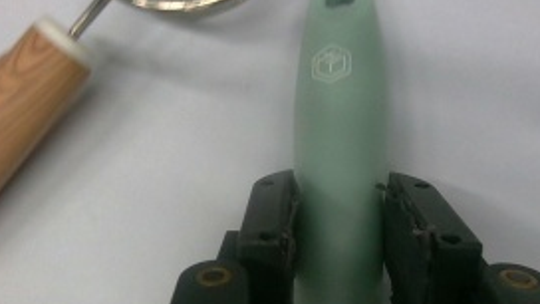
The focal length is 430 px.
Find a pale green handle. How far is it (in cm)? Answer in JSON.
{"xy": [340, 96], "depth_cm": 10.6}
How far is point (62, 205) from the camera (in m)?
0.135
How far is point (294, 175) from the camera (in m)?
0.109
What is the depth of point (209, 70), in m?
0.142
